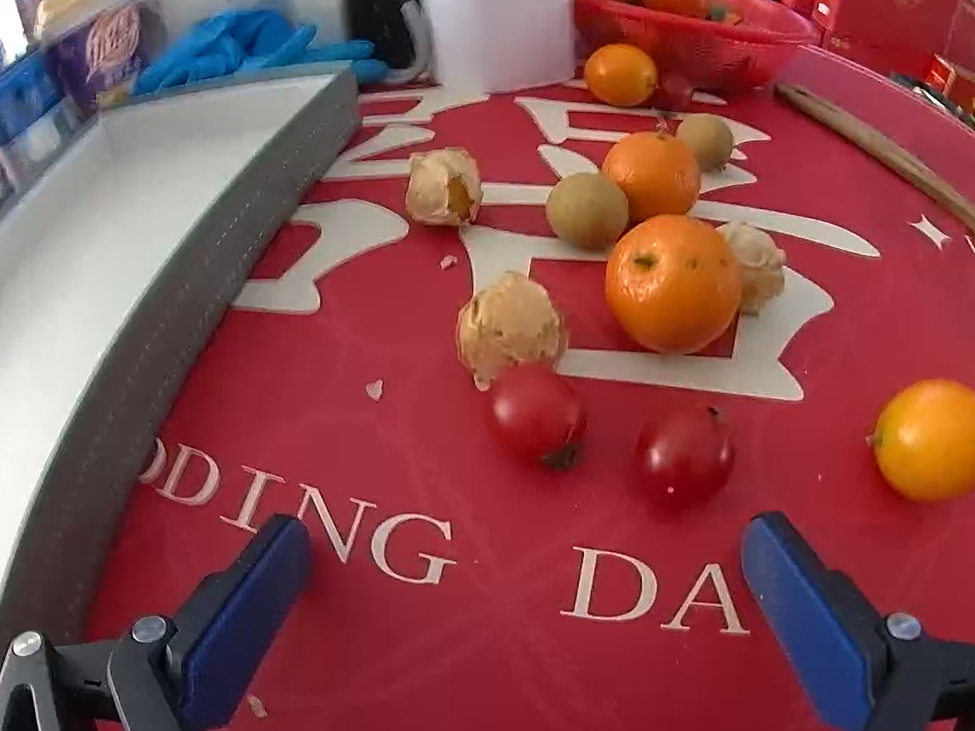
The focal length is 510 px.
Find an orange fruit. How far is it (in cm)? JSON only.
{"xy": [672, 275], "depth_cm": 12.0}
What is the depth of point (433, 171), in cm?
15.8
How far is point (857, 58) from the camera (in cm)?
96.5
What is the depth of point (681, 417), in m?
0.108
